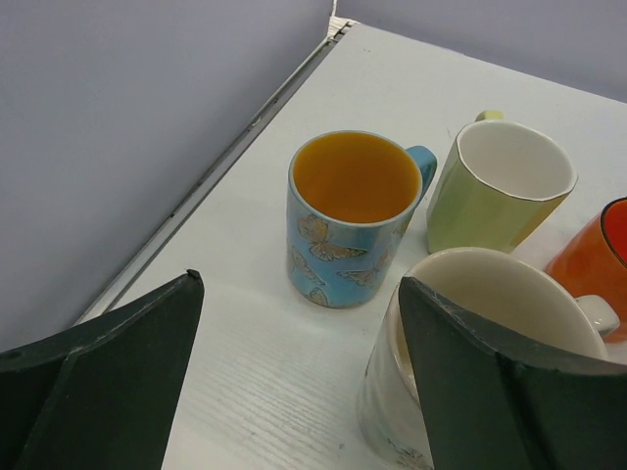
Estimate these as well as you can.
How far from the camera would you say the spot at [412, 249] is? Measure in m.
The camera is 0.350 m from the spot at [412, 249].
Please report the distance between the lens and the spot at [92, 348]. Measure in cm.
That's 7.9 cm.
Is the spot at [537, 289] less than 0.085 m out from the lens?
no
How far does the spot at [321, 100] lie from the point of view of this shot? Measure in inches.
I'd estimate 18.4 in.
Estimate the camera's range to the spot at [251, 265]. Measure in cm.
32.9 cm or so.
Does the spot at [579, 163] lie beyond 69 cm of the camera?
no
